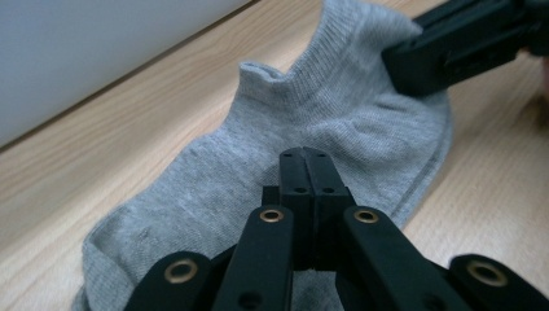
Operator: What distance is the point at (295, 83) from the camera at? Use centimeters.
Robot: Roughly 10.0 cm from the viewpoint.
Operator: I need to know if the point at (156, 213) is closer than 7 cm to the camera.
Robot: no
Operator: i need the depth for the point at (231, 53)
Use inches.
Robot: I'd say 6.2 in.
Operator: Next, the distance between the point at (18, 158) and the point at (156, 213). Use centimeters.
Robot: Best guess: 7.5 cm.
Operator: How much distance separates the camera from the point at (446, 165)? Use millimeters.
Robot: Approximately 124 mm.
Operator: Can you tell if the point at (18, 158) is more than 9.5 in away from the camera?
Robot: no
